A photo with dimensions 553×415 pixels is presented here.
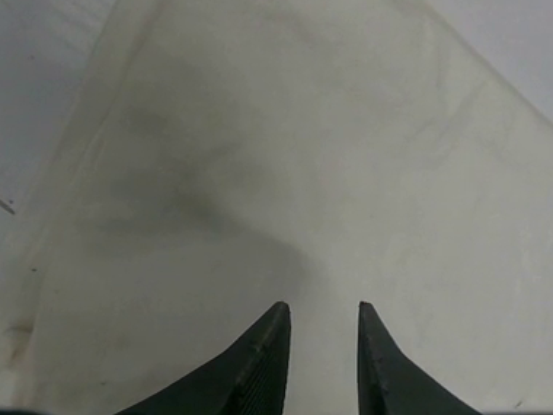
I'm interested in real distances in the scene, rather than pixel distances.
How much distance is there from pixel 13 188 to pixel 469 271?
15.8cm

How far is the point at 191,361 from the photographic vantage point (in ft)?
0.581

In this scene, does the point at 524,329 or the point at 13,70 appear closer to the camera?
the point at 13,70

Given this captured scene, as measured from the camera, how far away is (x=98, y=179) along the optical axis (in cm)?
15.1

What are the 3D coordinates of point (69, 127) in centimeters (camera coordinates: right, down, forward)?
(-4.9, -1.9, 14.5)

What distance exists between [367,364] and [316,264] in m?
0.085

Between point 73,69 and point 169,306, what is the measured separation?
69 millimetres

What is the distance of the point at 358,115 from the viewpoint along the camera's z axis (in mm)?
176

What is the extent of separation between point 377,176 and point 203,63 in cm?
6.7

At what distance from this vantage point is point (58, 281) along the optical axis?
0.154 m

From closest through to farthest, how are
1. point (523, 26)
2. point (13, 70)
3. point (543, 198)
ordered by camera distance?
point (13, 70), point (523, 26), point (543, 198)

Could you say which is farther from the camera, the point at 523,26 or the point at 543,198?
the point at 543,198

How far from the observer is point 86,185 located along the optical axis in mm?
150

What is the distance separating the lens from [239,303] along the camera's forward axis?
178 millimetres

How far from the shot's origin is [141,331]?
0.168 meters

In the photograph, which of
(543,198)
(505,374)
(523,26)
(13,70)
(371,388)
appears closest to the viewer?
(371,388)

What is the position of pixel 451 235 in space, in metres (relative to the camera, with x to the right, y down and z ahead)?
(0.065, 0.010, 0.207)

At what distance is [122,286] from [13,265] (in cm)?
2.7

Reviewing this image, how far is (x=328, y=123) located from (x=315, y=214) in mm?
29

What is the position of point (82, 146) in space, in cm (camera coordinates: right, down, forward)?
(-4.7, -1.5, 14.7)

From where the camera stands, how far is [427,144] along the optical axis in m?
0.190

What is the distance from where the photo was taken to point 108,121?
5.83 inches

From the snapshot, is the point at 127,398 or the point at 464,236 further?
the point at 464,236
